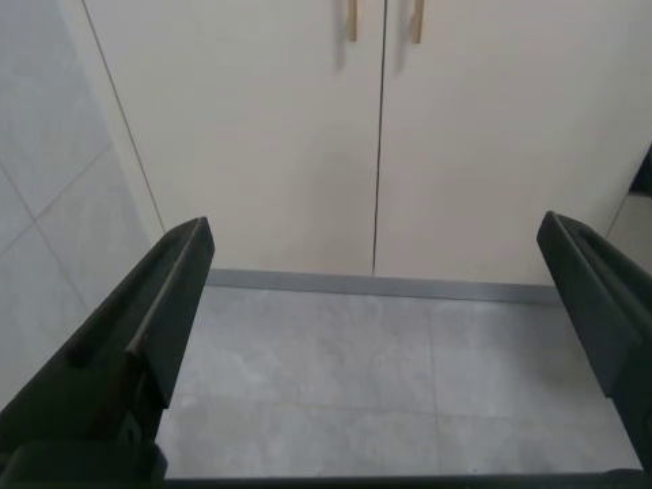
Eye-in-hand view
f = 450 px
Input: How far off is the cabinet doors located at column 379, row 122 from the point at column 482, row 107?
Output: Somewhere around 0.155 m.
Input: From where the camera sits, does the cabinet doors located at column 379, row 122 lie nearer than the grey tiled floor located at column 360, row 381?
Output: Yes
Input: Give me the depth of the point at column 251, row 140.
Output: It's 0.730 m away.
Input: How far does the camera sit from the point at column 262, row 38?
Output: Roughly 0.619 m from the viewpoint.
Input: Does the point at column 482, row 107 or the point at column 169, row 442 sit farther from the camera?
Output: The point at column 169, row 442 is further away.
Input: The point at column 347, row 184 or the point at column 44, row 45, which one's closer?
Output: Looks like the point at column 44, row 45.
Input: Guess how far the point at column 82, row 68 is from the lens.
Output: 0.665 m from the camera.
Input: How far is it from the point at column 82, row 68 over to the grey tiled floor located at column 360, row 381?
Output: About 0.712 m, straight-line.
